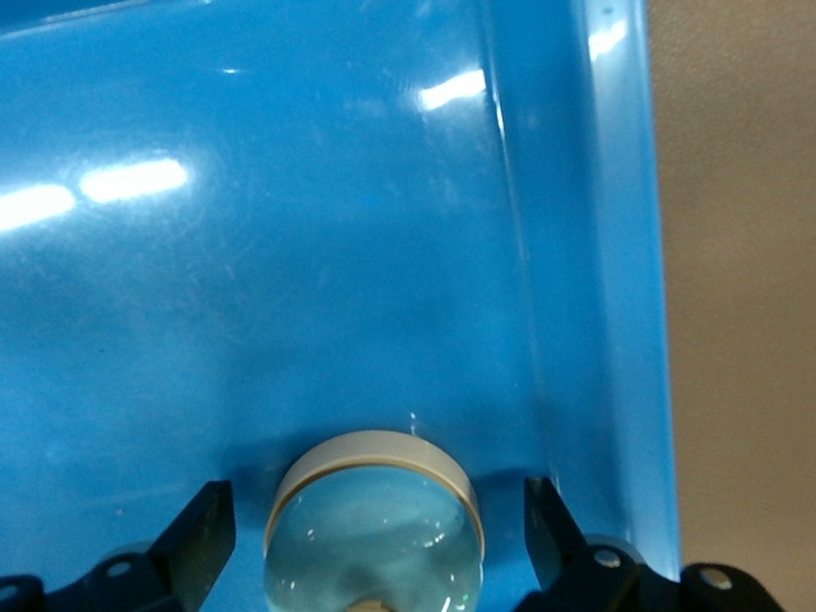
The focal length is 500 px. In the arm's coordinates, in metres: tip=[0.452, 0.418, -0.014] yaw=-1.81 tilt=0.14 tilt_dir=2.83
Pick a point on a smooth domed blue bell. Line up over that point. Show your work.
Smooth domed blue bell: pixel (374, 529)
Spot straight below the gripper: (378, 487)
Offset right in the image ≈ 0.001 m
Offset up in the image ≈ 0.014 m (measured in the arm's xy plane; from this camera angle, the point appears below the landing spot)
Image right, in the arm's axes = (cos(yaw), sin(yaw)) = (cos(-1.81), sin(-1.81)) = (-0.237, -0.972)
Image up, in the arm's axes = (-sin(yaw), cos(yaw)) = (0.972, -0.237)
Move = offset right * image right + offset up * image up = 0.001 * (-0.237, -0.972) + 0.014 * (0.972, -0.237) = (0.013, -0.004) m
New position = tip + move = (0.452, 0.418) + (0.013, -0.004) = (0.465, 0.414) m
Length of the move = sqrt(0.013^2 + (-0.004)^2) = 0.014 m
Lined up before moving (within 0.02 m)? 0.014 < 0.02, so yes
